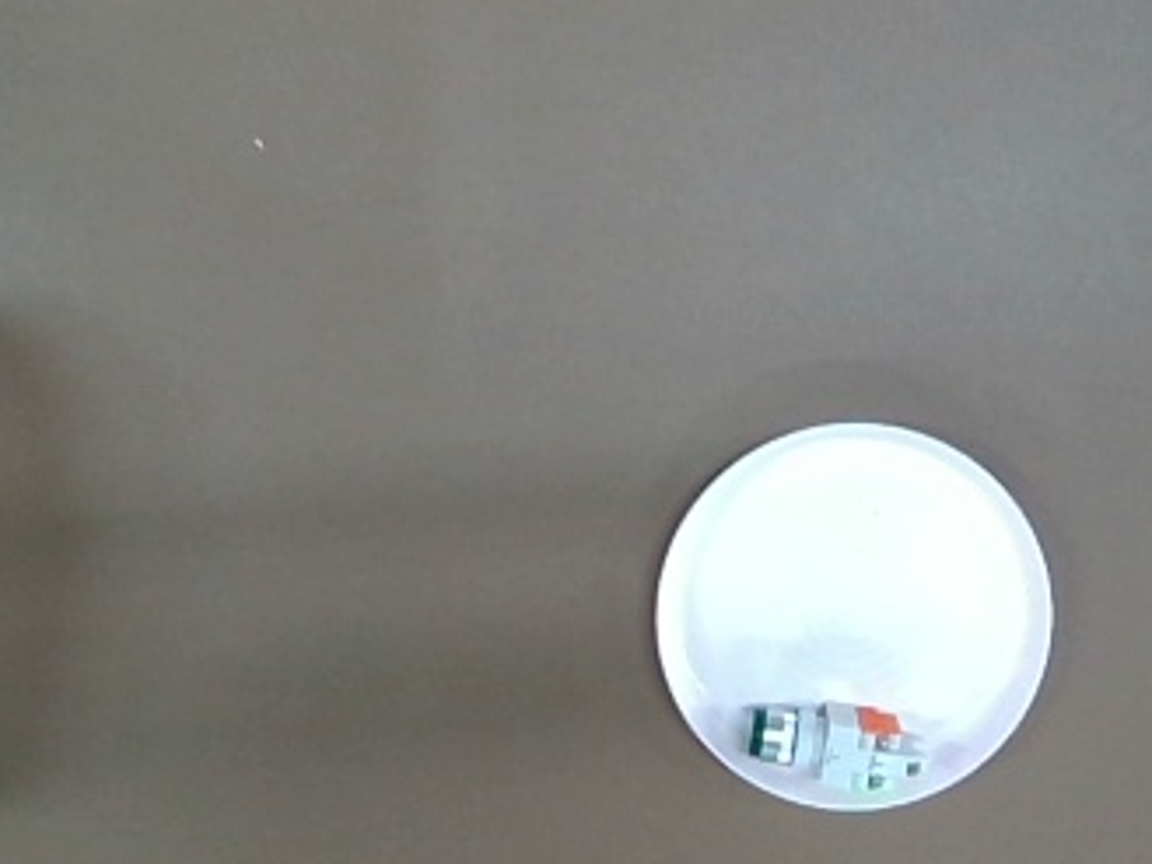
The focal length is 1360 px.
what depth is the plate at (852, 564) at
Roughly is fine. 64 centimetres
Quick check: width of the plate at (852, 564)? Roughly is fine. 18 centimetres
